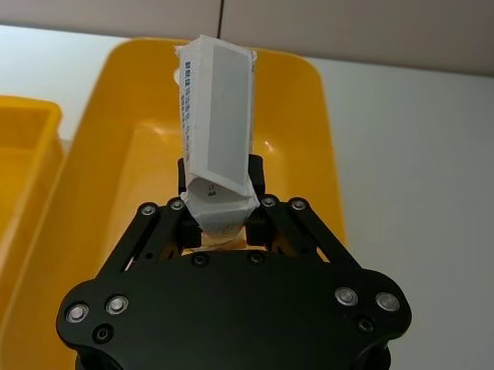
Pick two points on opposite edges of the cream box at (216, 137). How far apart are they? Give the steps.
Real size ≈ 2.6 cm
Endpoints: (181, 139), (250, 137)
Apparent size = √((250 - 181)² + (139 - 137)²) = 69 px
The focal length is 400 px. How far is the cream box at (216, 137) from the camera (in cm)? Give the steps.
Distance from the camera = focal length · real size / apparent size = 400 · 2.6 / 69 = 15.1 cm
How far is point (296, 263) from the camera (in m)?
0.122
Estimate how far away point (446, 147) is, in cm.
48.9
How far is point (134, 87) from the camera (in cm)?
41.2
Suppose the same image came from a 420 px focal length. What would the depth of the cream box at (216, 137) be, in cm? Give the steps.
Distance from the camera = focal length · real size / apparent size = 420 · 2.6 / 69 = 15.8 cm
